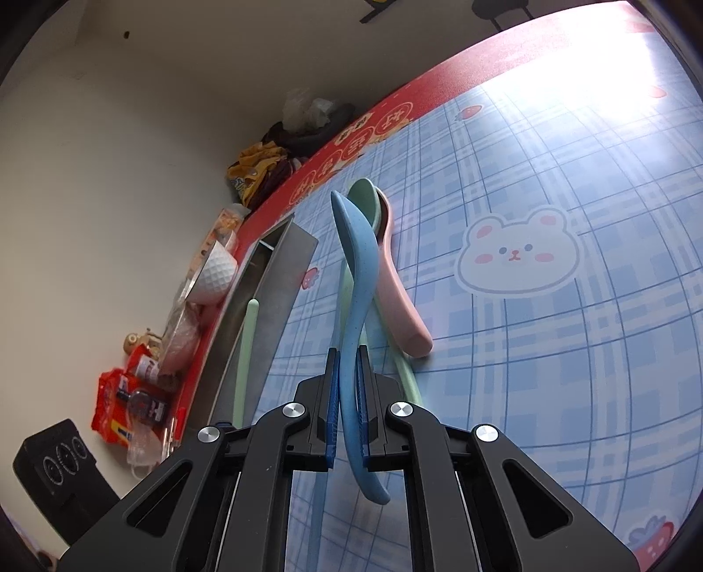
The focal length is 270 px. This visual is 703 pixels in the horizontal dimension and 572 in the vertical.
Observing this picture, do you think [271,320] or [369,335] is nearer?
[369,335]

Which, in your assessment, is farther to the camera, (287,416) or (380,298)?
(380,298)

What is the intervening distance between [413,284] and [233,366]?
0.519 feet

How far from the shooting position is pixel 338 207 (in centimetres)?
12.0

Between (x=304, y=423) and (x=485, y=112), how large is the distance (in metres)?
0.257

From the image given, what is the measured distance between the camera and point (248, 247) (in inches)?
22.40

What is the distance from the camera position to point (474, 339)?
0.109 metres

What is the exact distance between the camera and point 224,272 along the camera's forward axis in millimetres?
508

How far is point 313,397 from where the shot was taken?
0.288 feet

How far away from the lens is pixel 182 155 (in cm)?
87.5

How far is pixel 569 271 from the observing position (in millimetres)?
85

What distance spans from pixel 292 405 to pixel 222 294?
495 mm

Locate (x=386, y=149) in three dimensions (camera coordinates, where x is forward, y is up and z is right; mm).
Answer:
(280, 164, 46)

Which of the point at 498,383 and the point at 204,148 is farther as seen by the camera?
the point at 204,148

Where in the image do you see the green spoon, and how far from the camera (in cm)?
[367, 194], 19.5 cm

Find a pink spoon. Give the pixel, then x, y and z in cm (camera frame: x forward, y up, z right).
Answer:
(398, 299), at (13.1, -0.4, 2.5)

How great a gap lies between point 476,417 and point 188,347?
56.5cm

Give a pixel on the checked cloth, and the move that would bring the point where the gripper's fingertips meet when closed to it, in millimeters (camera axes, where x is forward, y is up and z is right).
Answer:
(571, 374), offset (-60, 7, 80)

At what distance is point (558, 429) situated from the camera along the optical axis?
6.3 centimetres

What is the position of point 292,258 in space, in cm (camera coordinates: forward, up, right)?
(26.0, 3.3, -5.3)
